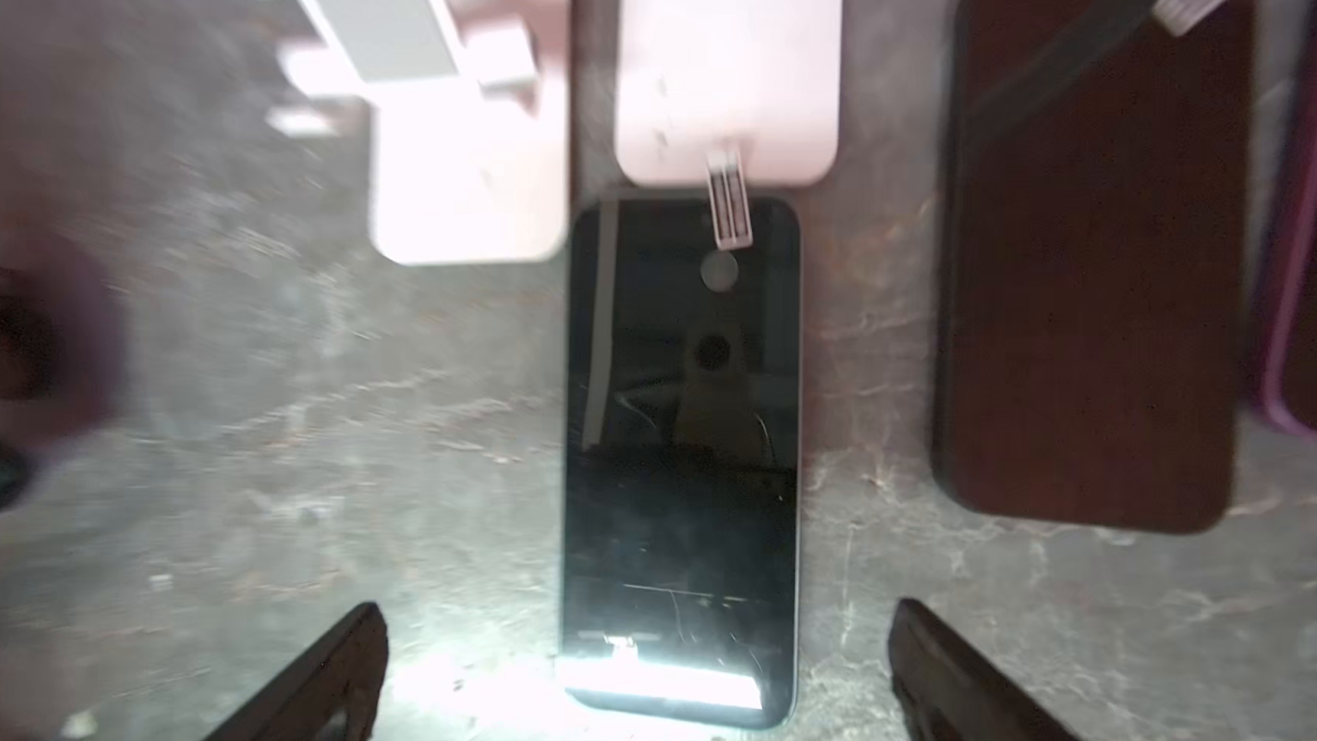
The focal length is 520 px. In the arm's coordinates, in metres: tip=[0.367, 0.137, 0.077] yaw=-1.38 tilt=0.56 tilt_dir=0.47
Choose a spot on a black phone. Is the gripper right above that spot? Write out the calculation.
Black phone: at (686, 313)
Spot straight below the gripper: (659, 535)
Gap right in the picture ≈ 0.009 m
Gap up in the picture ≈ 0.062 m
Picture right, in the arm's axes = (cos(yaw), sin(yaw)) = (cos(-1.38), sin(-1.38)) = (0.190, -0.982)
Picture up, in the arm's axes = (-sin(yaw), cos(yaw)) = (0.982, 0.190)
Move = gap right × picture right + gap up × picture up = 0.009 × (0.190, -0.982) + 0.062 × (0.982, 0.190) = (0.063, 0.003) m
Target = tip + move = (0.367, 0.137) + (0.063, 0.003) = (0.430, 0.140) m
Distance to move = √(0.063² + 0.003²) = 0.063 m
Lined up (within 0.02 m)? 0.063 ≥ 0.02, so no
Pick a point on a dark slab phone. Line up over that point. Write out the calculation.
Dark slab phone: at (1099, 116)
Spot straight below the gripper: (659, 535)
Gap right in the picture ≈ 0.122 m
Gap up in the picture ≈ 0.111 m
Picture right, in the arm's axes = (cos(yaw), sin(yaw)) = (cos(-1.38), sin(-1.38)) = (0.190, -0.982)
Picture up, in the arm's axes = (-sin(yaw), cos(yaw)) = (0.982, 0.190)
Move = gap right × picture right + gap up × picture up = 0.122 × (0.190, -0.982) + 0.111 × (0.982, 0.190) = (0.132, -0.099) m
Target = tip + move = (0.367, 0.137) + (0.132, -0.099) = (0.499, 0.038) m
Distance to move = √(0.132² + (-0.099)²) = 0.165 m
Lined up already (within 0.02 m)? 0.165 ≥ 0.02, so no
